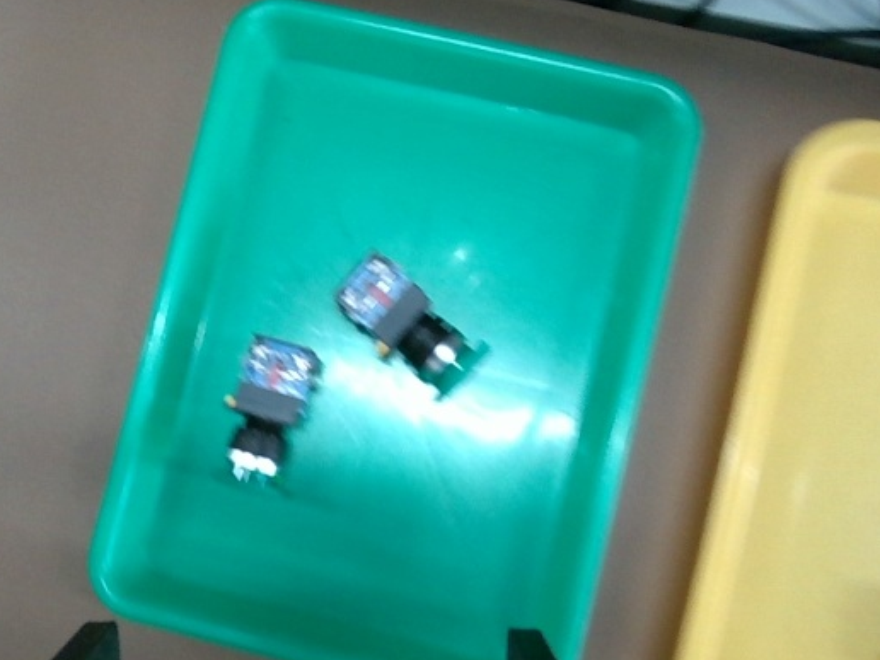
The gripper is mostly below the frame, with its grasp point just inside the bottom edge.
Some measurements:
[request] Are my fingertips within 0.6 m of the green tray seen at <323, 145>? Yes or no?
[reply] Yes
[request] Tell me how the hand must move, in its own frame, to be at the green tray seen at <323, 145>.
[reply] 0.009 m to the left, then 0.179 m up, then 0.225 m forward
